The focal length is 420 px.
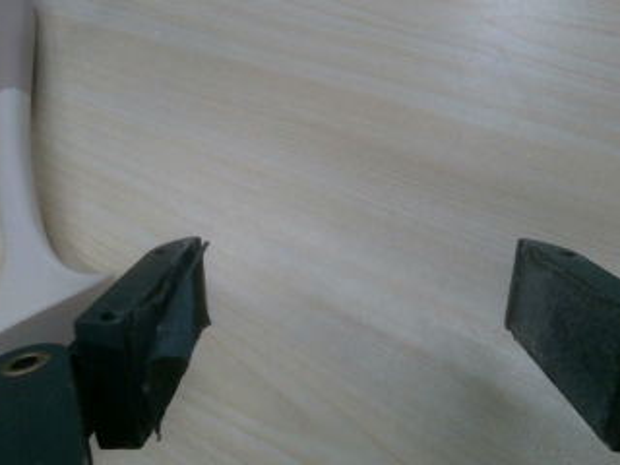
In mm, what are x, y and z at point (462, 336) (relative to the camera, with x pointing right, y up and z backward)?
(47, -32, -128)

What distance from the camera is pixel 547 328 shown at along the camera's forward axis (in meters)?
0.085

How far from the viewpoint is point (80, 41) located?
0.241 m

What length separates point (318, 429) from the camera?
0.122m

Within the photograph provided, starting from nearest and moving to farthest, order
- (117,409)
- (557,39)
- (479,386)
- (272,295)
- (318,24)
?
1. (117,409)
2. (479,386)
3. (272,295)
4. (557,39)
5. (318,24)

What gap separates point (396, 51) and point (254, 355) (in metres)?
0.147

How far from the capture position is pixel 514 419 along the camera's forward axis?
0.376ft

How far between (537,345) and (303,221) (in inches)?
3.54

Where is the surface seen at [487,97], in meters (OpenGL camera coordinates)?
(0.073, 0.055, -0.171)

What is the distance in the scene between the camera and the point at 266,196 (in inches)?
6.51

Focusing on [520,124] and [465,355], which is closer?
[465,355]

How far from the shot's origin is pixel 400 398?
12.2 centimetres

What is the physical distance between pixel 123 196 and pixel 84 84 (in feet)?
0.279

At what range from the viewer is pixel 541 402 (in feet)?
0.379

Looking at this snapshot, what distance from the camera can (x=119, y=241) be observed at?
16.7 cm

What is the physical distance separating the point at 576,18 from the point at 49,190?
0.808 ft

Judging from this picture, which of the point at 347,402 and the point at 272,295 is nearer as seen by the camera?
the point at 347,402

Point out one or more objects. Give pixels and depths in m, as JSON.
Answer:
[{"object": "ladle", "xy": [14, 233], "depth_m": 0.159}]
